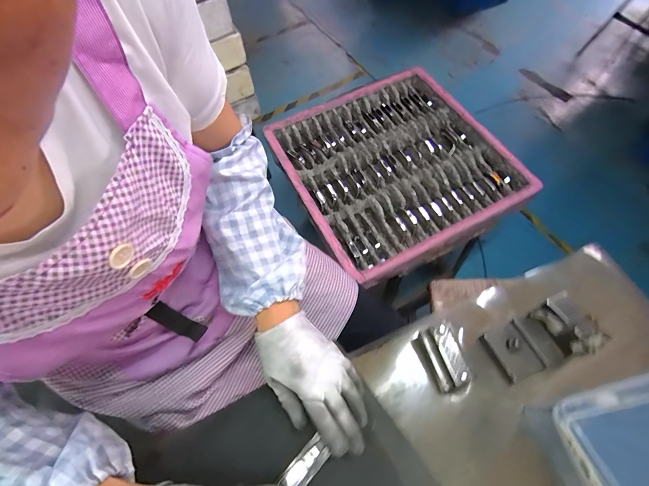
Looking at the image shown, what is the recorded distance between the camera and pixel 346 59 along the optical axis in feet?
6.56

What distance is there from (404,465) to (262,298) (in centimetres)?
24.4

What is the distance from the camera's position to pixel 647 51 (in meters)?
1.91

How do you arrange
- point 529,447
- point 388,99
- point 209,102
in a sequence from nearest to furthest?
point 209,102 < point 529,447 < point 388,99

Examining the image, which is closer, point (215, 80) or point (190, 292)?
point (215, 80)

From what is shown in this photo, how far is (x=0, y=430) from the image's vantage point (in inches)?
11.39

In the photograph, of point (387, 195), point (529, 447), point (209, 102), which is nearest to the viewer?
point (209, 102)

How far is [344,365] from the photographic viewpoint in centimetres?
36.6

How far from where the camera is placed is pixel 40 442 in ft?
0.98

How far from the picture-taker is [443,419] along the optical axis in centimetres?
36.6

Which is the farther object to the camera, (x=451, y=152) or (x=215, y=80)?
(x=451, y=152)

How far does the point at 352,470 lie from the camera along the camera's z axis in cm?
33.0

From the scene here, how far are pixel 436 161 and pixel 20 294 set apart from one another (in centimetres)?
88.7

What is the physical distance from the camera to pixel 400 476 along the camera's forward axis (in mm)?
338

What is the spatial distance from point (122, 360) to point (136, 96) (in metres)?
0.34

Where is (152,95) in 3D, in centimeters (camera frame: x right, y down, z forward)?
(-13.1, -11.2, 24.3)

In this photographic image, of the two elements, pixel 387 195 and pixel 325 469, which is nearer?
pixel 325 469

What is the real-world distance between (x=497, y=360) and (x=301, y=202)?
1.907 ft

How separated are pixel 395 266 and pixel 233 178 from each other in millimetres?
463

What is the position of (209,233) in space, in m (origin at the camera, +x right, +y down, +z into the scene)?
(-0.141, -0.012, 0.387)

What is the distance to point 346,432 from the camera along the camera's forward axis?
1.066 ft

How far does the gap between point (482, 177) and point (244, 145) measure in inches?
28.03

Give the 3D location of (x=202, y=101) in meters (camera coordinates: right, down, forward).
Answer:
(-0.113, -0.132, 0.296)
